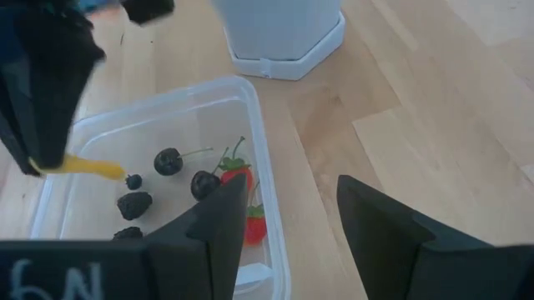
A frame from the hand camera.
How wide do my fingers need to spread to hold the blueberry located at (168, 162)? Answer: 2.3 centimetres
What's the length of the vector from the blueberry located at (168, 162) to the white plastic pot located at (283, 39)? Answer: 14.4 centimetres
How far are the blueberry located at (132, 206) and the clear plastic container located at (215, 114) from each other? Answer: 10.3 centimetres
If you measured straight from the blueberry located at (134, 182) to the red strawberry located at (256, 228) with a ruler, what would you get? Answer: 12.6 centimetres
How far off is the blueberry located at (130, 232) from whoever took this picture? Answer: 21.8 centimetres
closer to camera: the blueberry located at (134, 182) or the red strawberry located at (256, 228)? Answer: The red strawberry
